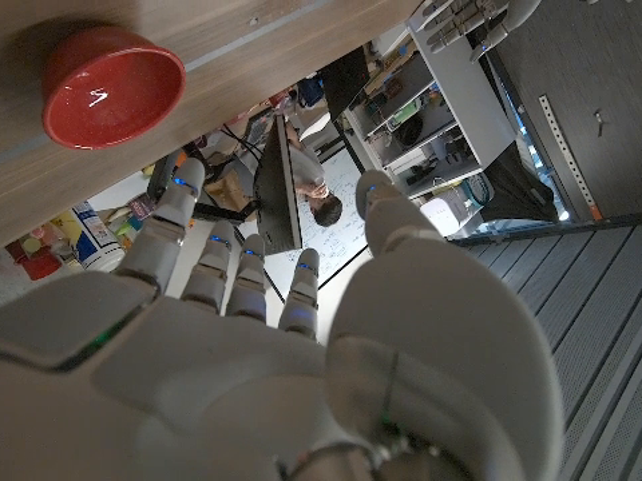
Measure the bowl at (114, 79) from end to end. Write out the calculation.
True span ~ 14.0 cm
Opposite edges: (113, 27), (113, 144)
Apparent span = 144 - 27 = 117 px
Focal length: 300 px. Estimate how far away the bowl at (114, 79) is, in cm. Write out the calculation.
Depth = focal length * true span / apparent span = 300 * 14.0 / 117 = 35.9 cm
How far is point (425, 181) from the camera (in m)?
2.455
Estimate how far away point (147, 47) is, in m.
0.297
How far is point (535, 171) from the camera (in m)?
2.237
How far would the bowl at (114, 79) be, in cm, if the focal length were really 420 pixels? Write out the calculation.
Depth = focal length * true span / apparent span = 420 * 14.0 / 117 = 50.3 cm
